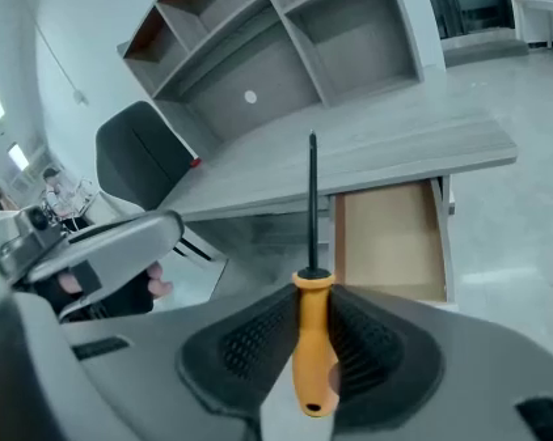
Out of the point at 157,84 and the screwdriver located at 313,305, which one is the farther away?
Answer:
point at 157,84
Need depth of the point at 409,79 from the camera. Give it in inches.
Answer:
13.7
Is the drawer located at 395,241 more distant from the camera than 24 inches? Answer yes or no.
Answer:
No
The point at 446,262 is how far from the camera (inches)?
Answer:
8.7
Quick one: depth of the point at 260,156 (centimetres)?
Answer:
51.2
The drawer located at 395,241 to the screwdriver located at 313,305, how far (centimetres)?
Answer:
28.5
